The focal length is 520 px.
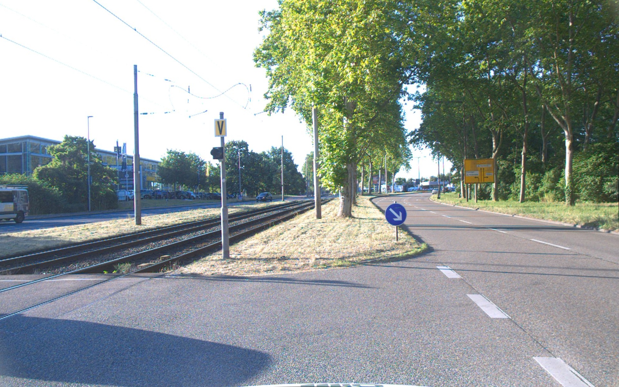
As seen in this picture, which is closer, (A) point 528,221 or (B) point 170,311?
(B) point 170,311

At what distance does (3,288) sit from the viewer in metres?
8.99

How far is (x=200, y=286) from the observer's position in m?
8.75

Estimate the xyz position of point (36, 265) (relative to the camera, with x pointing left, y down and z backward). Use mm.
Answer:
(6915, 1775, -12930)

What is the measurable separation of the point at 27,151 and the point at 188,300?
254 feet

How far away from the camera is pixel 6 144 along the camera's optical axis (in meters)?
73.9

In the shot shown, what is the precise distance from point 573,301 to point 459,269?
117 inches

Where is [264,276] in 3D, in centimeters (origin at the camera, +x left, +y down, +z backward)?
(91, 150, -951)

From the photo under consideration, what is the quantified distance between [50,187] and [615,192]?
177ft

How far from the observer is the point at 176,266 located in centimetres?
1186

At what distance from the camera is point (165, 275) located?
9974mm

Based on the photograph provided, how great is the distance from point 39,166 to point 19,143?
8368 millimetres

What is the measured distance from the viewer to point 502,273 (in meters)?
9.60

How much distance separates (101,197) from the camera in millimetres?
61740

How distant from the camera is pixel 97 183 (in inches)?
2436

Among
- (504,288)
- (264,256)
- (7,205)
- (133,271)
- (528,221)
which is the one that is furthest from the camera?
(7,205)

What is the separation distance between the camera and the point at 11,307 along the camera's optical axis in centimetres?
742

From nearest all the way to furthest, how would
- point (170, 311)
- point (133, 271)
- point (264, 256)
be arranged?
1. point (170, 311)
2. point (133, 271)
3. point (264, 256)

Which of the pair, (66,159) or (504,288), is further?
(66,159)

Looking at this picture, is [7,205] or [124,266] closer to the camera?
[124,266]

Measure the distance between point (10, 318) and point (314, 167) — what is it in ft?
67.9

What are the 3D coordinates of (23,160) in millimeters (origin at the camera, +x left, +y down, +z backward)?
(41234, -3990, -73797)

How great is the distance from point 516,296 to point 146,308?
5221 millimetres
